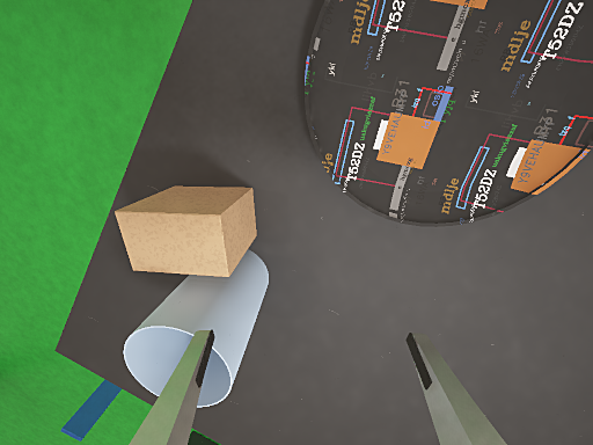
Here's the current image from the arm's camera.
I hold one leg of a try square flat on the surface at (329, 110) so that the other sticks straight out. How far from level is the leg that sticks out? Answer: 69 degrees
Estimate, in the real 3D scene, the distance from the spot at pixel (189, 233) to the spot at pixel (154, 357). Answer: 12 cm
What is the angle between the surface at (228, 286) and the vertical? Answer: 1 degree
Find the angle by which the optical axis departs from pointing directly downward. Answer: 24 degrees
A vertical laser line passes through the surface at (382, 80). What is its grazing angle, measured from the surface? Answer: 90 degrees
